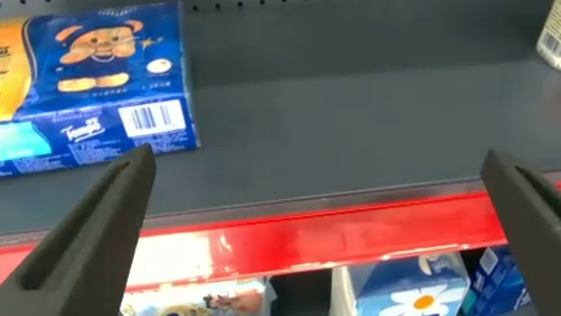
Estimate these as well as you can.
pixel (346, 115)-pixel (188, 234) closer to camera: pixel (188, 234)
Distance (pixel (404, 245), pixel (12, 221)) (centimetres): 24
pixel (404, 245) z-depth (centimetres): 26
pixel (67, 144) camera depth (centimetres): 28
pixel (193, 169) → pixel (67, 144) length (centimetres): 8
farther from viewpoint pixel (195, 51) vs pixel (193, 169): pixel (195, 51)
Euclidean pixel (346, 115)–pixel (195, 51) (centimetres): 17
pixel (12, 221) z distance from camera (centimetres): 26
